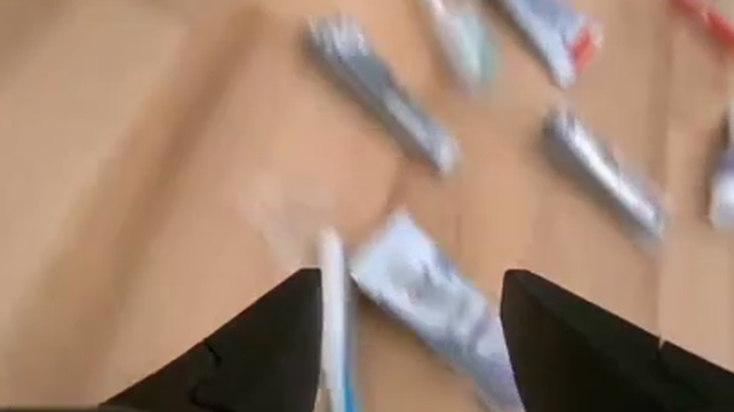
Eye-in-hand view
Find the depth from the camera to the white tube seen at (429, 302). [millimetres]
202 mm
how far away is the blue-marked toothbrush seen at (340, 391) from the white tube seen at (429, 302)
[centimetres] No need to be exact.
4 cm
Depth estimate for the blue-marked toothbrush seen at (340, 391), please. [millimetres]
183 mm
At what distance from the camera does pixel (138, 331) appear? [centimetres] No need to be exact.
17 cm
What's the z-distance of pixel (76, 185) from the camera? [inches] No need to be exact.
7 in
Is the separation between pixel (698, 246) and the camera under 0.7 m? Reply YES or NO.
YES
